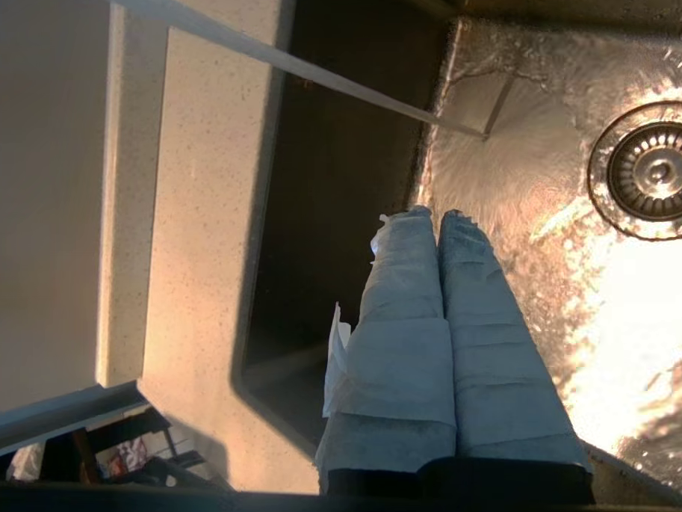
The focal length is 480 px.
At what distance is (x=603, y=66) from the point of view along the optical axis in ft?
1.359

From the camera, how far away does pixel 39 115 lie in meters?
0.444

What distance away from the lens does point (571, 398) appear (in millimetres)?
464

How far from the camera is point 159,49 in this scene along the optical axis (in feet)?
1.505

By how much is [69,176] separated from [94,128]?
50 millimetres

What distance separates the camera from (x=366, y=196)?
510mm

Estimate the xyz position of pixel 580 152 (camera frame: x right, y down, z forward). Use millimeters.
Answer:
(226, -98, 438)

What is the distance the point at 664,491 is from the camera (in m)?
0.409

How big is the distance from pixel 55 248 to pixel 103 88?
0.159 m

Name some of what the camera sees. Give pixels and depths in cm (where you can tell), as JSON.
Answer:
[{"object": "stream", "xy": [325, 77]}, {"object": "wet sink floor", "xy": [653, 321], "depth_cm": 40.8}]

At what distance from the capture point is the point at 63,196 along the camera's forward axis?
1.574 feet

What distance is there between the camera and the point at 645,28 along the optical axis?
0.383m

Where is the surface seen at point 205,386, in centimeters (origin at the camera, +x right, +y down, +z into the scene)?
(-13.2, 12.9, 49.0)

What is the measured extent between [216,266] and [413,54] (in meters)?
0.285

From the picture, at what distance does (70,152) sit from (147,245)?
112 mm
